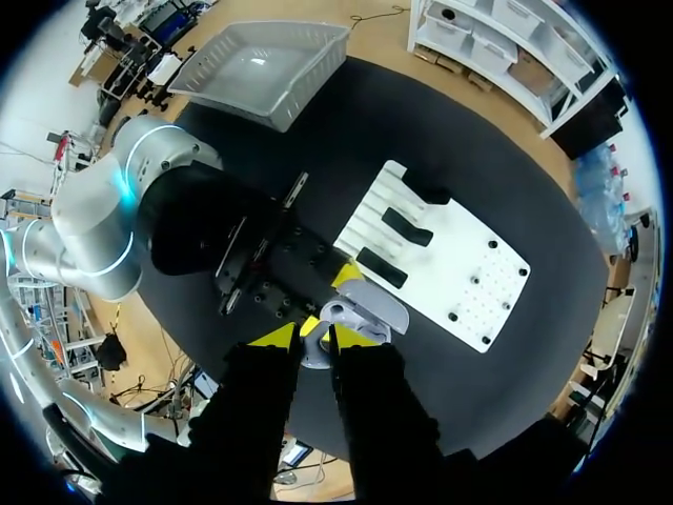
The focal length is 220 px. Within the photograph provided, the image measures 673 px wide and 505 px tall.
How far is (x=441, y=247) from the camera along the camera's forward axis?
27.3 cm

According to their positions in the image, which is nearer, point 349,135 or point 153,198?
point 153,198

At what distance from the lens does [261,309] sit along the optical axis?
1.051 ft

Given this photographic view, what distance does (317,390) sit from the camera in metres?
0.300

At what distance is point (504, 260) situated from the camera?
0.252 m

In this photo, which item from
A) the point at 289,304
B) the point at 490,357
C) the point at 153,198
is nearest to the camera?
the point at 153,198

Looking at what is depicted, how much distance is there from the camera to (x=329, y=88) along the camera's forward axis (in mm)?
322

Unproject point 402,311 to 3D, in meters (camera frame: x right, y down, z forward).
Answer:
(0.046, 0.039, 0.120)

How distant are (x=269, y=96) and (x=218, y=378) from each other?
54.4 centimetres

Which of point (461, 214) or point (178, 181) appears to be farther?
point (461, 214)

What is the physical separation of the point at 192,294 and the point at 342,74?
0.486 meters

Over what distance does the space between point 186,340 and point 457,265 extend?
486 mm

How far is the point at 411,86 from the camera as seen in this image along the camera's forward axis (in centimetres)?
29.7

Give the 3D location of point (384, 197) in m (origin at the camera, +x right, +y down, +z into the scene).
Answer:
(0.083, -0.066, 0.290)

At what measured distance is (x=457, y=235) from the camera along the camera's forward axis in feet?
0.883

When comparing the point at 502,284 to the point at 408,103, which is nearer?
the point at 502,284

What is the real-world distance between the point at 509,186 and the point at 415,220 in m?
0.190

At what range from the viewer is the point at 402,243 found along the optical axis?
284 mm

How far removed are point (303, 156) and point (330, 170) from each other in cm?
5.1

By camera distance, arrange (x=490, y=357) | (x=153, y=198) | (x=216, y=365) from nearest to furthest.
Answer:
(x=153, y=198) → (x=490, y=357) → (x=216, y=365)

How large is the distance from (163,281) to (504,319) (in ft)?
2.018

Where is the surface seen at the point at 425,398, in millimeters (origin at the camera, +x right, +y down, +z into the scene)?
(164, 245, 266)

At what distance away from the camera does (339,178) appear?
12.21 inches
